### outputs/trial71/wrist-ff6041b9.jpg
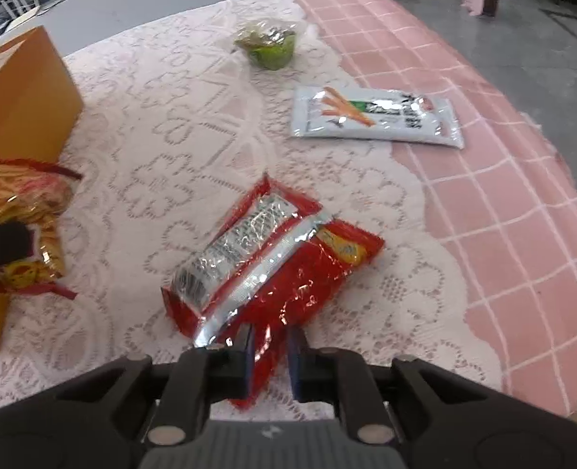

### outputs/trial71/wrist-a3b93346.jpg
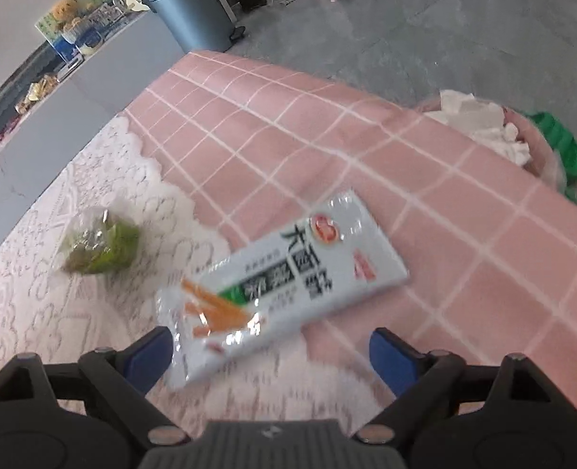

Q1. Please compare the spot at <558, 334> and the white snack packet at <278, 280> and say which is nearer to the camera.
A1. The spot at <558, 334>

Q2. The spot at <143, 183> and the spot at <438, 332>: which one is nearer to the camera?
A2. The spot at <438, 332>

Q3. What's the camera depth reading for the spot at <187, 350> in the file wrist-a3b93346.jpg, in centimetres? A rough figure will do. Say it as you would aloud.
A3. Eighteen centimetres

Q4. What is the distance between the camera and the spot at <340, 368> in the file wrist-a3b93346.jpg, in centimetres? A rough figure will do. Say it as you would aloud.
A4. Fifteen centimetres

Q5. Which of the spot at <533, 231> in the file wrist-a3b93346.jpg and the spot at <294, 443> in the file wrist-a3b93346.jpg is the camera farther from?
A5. The spot at <533, 231> in the file wrist-a3b93346.jpg

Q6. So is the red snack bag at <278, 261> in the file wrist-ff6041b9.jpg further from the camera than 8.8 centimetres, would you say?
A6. Yes

